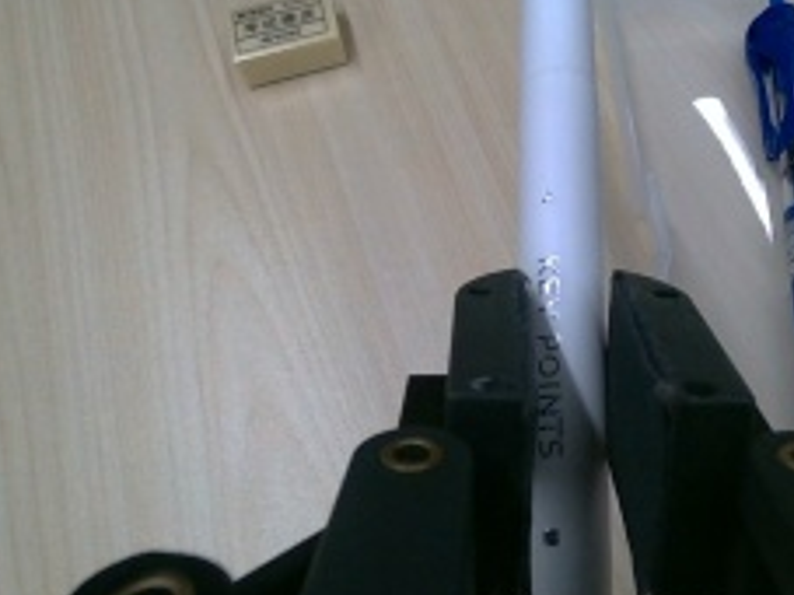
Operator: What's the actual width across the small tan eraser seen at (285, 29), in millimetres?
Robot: 31 millimetres.
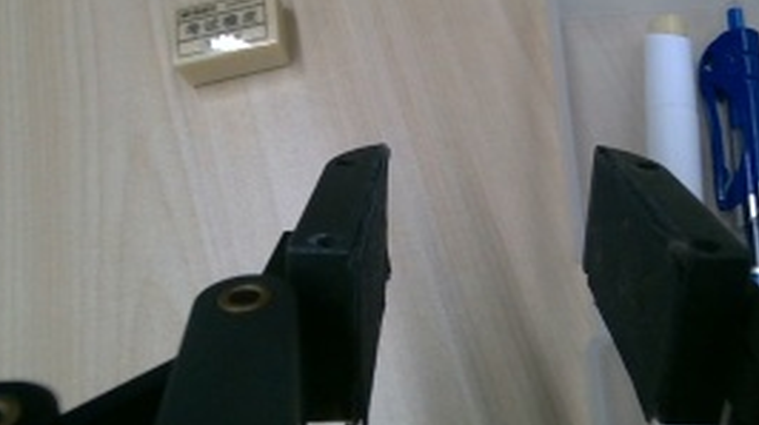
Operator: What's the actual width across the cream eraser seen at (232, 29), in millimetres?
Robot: 23 millimetres.
